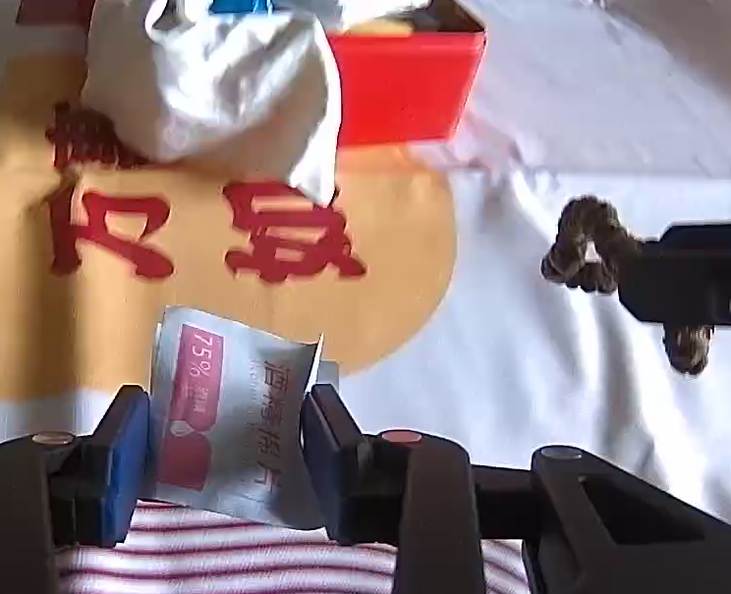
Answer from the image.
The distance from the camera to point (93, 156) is 0.303 m.
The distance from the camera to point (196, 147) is 0.302 m.
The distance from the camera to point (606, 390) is 0.282 m.
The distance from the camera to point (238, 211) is 0.298 m.
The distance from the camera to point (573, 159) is 0.399 m.
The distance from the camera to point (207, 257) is 0.278 m.
